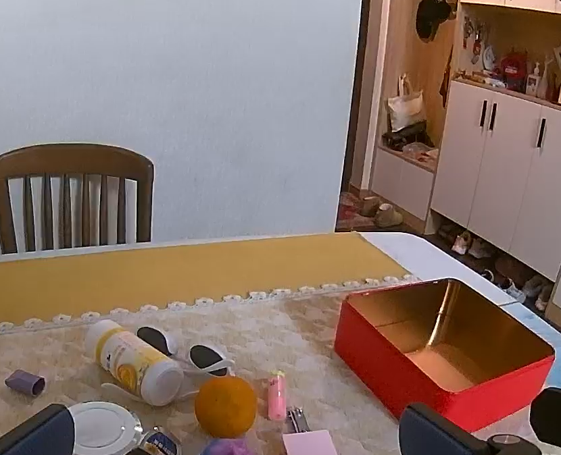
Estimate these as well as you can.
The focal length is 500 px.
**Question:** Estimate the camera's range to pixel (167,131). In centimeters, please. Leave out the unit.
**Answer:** 136.0

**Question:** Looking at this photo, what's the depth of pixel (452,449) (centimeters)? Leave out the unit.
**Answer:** 10.2

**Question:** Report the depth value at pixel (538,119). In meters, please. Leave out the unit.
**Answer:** 2.174

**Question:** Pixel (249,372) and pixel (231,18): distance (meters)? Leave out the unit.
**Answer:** 1.115

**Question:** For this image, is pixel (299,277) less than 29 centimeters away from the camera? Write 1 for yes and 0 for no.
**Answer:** 0

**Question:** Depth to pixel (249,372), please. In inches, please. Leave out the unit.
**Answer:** 19.4

